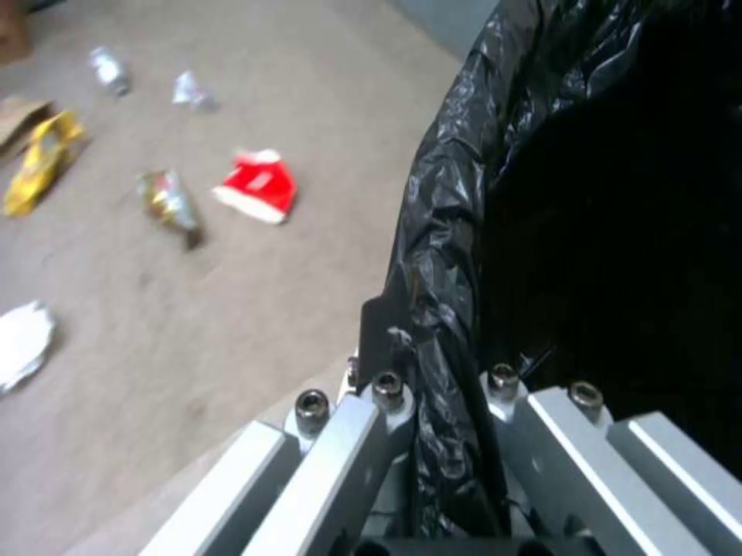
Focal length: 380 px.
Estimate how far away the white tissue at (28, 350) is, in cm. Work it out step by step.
Actual size ~ 11.4 cm
Endpoints: (28, 303), (28, 378)
Size in the image = 378 - 303 = 75 px
Depth = focal length * actual size / size in the image = 380 * 11.4 / 75 = 57.8 cm
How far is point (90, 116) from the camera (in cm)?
89.6
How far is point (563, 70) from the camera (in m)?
0.144
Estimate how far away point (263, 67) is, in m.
0.921
